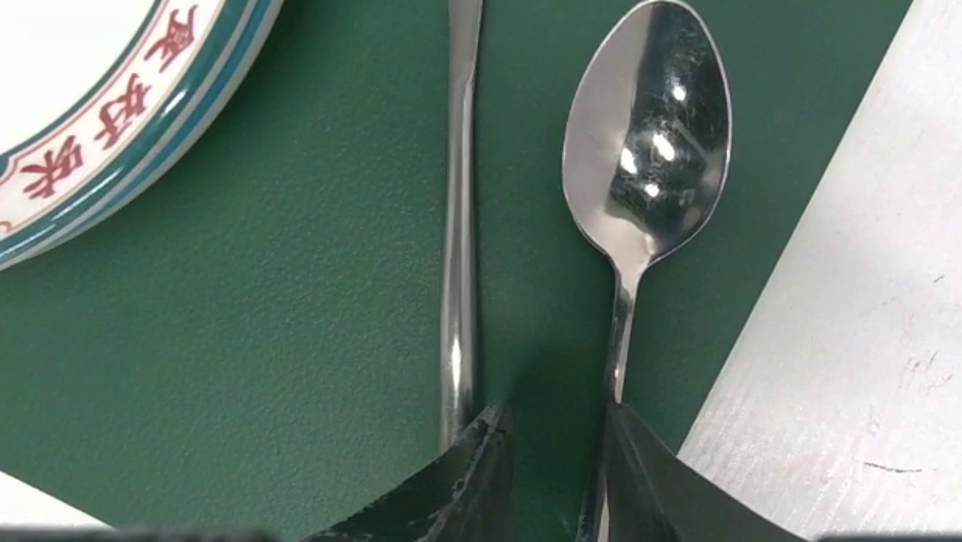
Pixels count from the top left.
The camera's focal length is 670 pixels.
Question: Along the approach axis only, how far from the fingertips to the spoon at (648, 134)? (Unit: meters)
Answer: 0.04 m

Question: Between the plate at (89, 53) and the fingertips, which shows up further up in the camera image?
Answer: the plate at (89, 53)

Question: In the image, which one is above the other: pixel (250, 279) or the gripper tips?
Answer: pixel (250, 279)

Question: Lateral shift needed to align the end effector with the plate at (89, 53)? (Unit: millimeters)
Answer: 105 mm to the left

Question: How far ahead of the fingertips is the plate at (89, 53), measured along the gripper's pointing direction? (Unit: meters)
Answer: 0.06 m

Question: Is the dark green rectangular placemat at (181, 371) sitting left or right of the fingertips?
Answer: left

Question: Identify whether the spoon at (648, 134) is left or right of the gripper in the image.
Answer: right

